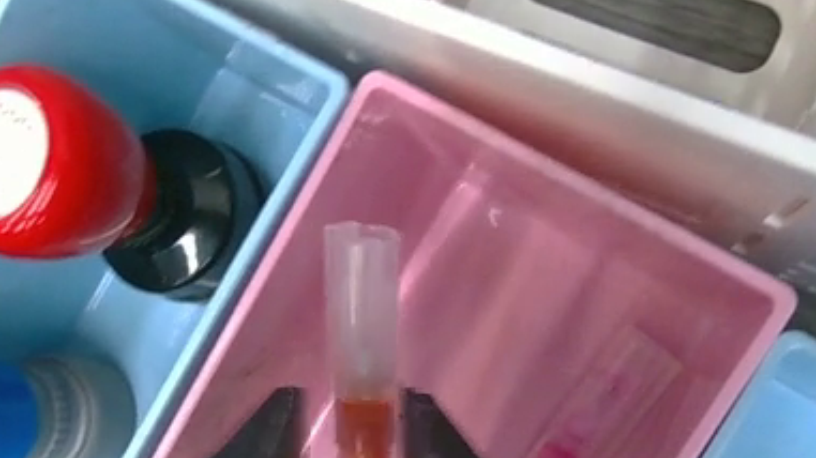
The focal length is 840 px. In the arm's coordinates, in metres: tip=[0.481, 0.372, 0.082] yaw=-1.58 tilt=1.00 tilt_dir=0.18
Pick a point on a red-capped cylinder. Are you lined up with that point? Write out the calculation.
Red-capped cylinder: pixel (41, 174)
Where the gripper would land if lowered vertically: (416, 411)
Gap right in the image ≈ -0.048 m
Gap up in the image ≈ 0.042 m
Image right, in the arm's axes = (cos(yaw), sin(yaw)) = (cos(-1.58), sin(-1.58)) = (-0.009, -1.000)
Image up, in the arm's axes = (-sin(yaw), cos(yaw)) = (1.000, -0.009)
Move = gap right × image right + gap up × image up = -0.048 × (-0.009, -1.000) + 0.042 × (1.000, -0.009) = (0.042, 0.048) m
Target = tip + move = (0.481, 0.372) + (0.042, 0.048) = (0.523, 0.420) m
Distance to move = √(0.042² + 0.048²) = 0.064 m
Lined up (within 0.02 m)? 0.064 ≥ 0.02, so no
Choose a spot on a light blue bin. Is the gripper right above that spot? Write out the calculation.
Light blue bin: pixel (84, 13)
Where the gripper would land if lowered vertically: (416, 411)
Gap right in the image ≈ -0.057 m
Gap up in the image ≈ 0.081 m
Image right, in the arm's axes = (cos(yaw), sin(yaw)) = (cos(-1.58), sin(-1.58)) = (-0.009, -1.000)
Image up, in the arm's axes = (-sin(yaw), cos(yaw)) = (1.000, -0.009)
Move = gap right × image right + gap up × image up = -0.057 × (-0.009, -1.000) + 0.081 × (1.000, -0.009) = (0.082, 0.056) m
Target = tip + move = (0.481, 0.372) + (0.082, 0.056) = (0.563, 0.428) m
Distance to move = √(0.082² + 0.056²) = 0.099 m
Lined up (within 0.02 m)? 0.099 ≥ 0.02, so no
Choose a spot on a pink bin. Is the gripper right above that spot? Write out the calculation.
Pink bin: pixel (587, 337)
Where the gripper would land if lowered vertically: (416, 411)
Gap right in the image ≈ 0.040 m
Gap up in the image ≈ 0.016 m
Image right, in the arm's axes = (cos(yaw), sin(yaw)) = (cos(-1.58), sin(-1.58)) = (-0.009, -1.000)
Image up, in the arm's axes = (-sin(yaw), cos(yaw)) = (1.000, -0.009)
Move = gap right × image right + gap up × image up = 0.040 × (-0.009, -1.000) + 0.016 × (1.000, -0.009) = (0.016, -0.040) m
Target = tip + move = (0.481, 0.372) + (0.016, -0.040) = (0.497, 0.332) m
Distance to move = √(0.016² + (-0.040)²) = 0.043 m
Lined up (within 0.02 m)? 0.043 ≥ 0.02, so no
